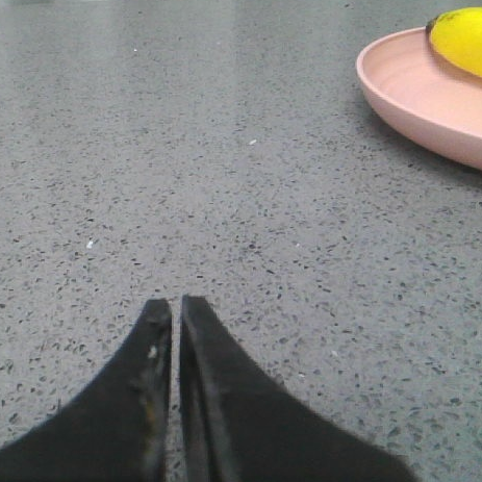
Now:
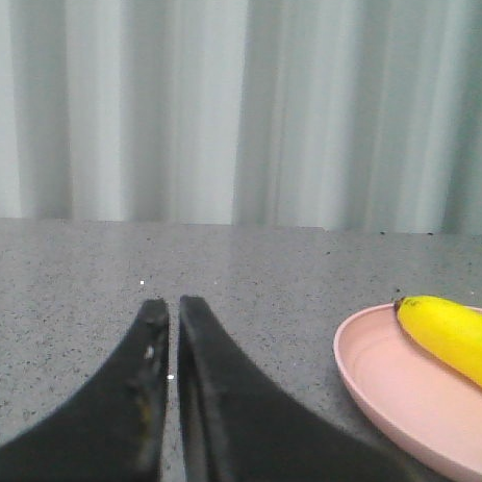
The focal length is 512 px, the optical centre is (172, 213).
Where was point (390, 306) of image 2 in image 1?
[421, 30]
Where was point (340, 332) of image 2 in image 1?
[364, 55]
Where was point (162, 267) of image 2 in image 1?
[158, 34]
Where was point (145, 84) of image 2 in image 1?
out of view
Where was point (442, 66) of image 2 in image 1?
out of view
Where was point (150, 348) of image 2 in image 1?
on the gripper
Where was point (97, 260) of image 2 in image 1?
[84, 35]
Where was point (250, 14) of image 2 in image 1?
out of view
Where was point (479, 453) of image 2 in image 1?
out of view
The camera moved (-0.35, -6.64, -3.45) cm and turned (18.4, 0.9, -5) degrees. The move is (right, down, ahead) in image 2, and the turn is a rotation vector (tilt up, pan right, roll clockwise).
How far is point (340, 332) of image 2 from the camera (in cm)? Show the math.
Same point in image 1: (364, 55)
Lens distortion: small
With the camera's turn undone = (364, 55) rotated by (-18.4, -0.9, 5) degrees = (353, 240)
Disparity in y = 240 - 332 = -92 px
Pixels from centre = 240 - 213 = 27 px
Depth = (focal length * move down - pixels from centre * move ahead) / disparity = (512 * (-6.64) - 27 * (-3.45)) / (-92) = (-3399.68 - (-93.15)) / (-92) = -3306.53 / (-92) = 35.9 cm
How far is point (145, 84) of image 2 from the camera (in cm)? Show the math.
Same point in image 1: out of view, so can't triangulate
Depth ≈ 69.2 cm
